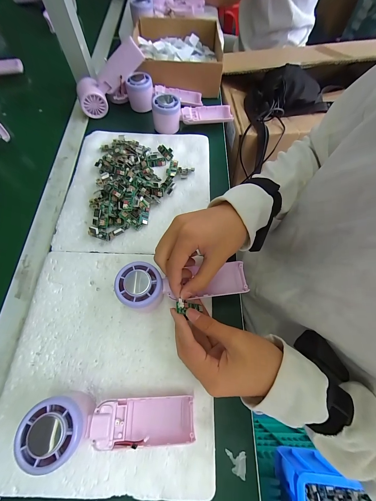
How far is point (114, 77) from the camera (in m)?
0.417
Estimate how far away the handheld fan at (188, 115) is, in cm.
44.8
